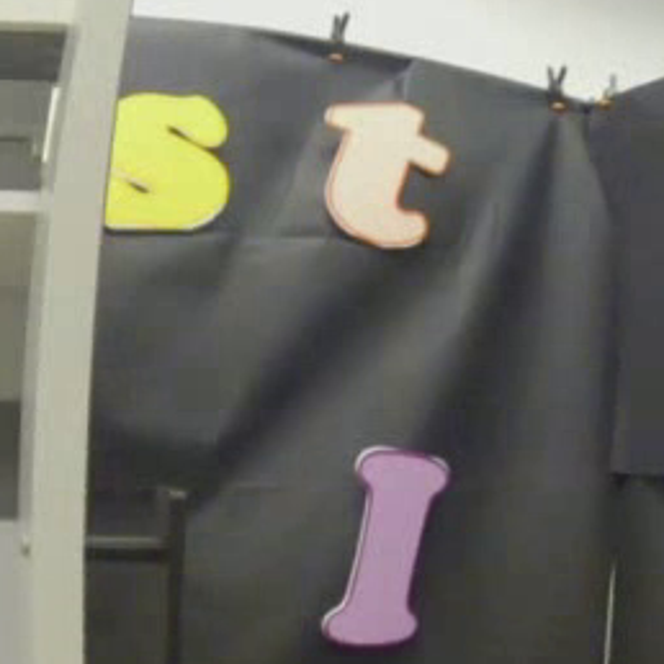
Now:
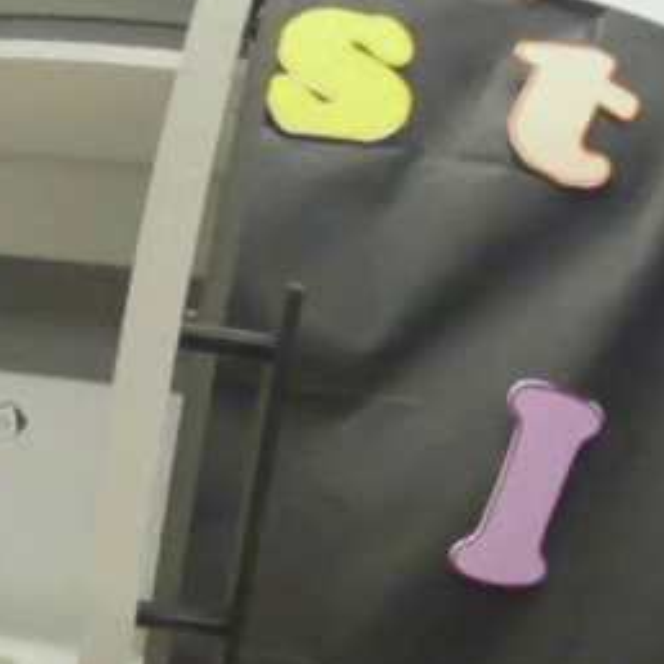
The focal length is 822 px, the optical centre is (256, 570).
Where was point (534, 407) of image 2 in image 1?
[382, 472]
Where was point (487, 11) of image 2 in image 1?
[295, 78]
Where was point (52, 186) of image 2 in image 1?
out of view
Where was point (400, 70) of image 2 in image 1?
[215, 151]
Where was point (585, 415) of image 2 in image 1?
[431, 472]
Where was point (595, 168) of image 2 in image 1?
[413, 227]
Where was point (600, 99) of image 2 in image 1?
[411, 155]
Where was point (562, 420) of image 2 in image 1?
[410, 480]
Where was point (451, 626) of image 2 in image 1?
out of view
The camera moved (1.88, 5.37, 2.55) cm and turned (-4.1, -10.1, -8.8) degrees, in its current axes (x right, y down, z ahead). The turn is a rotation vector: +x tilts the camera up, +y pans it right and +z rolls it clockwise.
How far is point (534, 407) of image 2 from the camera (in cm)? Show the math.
Match in image 1: (382, 472)
Lens distortion: too large to triangulate
Estimated depth: about 100.1 cm
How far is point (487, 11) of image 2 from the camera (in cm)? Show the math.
Match in image 1: (295, 78)
Lens distortion: too large to triangulate
Estimated depth: about 86.1 cm
